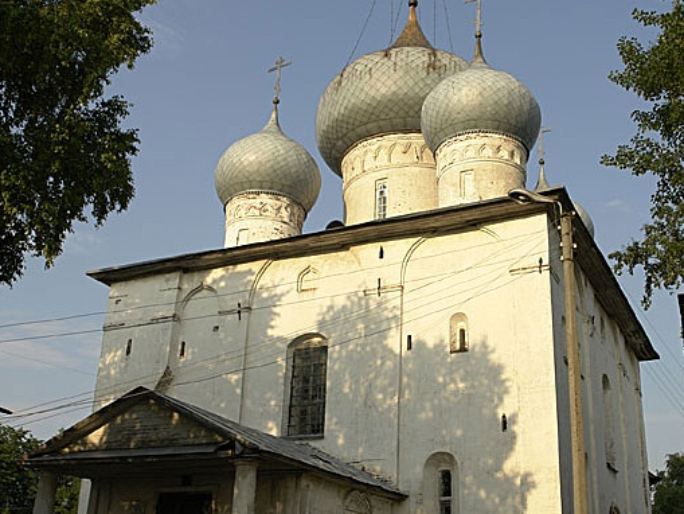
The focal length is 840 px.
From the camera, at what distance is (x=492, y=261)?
640 inches

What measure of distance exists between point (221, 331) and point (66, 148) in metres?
7.95

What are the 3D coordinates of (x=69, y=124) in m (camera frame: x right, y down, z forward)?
(-3.75, -1.82, 11.37)

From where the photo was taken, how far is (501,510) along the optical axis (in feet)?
46.8

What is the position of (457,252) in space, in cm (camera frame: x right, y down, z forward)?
(230, -9, 1671)

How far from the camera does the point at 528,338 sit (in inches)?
600

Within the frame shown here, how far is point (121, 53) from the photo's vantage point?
38.6 feet

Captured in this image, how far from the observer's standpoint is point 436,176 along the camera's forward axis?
22436mm

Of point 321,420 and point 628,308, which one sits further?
point 628,308

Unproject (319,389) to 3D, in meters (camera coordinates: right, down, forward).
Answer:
(-0.47, 2.74, 17.28)

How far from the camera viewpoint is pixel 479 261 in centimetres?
1641

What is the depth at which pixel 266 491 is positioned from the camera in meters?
13.5

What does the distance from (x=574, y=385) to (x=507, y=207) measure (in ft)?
16.9

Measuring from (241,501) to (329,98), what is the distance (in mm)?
15149

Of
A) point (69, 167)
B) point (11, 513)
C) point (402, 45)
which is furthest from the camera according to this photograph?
point (11, 513)

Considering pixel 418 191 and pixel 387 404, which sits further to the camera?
pixel 418 191

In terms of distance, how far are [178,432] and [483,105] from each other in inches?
471

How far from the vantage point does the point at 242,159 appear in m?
24.6

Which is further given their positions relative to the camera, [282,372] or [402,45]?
[402,45]

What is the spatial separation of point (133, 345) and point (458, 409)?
26.3 feet

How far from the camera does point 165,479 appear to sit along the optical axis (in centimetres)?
1493

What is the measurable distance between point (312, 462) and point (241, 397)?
4885 millimetres

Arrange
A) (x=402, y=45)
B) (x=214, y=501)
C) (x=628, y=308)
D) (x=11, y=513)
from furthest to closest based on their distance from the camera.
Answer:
(x=11, y=513)
(x=402, y=45)
(x=628, y=308)
(x=214, y=501)
